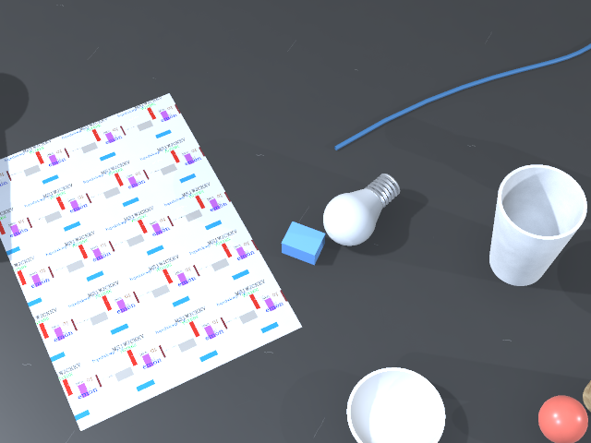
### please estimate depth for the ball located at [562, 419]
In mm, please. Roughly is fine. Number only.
781

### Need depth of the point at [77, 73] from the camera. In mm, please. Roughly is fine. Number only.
1013

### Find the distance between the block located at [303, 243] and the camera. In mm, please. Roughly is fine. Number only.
887

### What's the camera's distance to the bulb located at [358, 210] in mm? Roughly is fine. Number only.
871

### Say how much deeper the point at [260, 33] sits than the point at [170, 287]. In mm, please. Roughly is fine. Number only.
158

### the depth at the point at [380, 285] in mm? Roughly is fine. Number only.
885

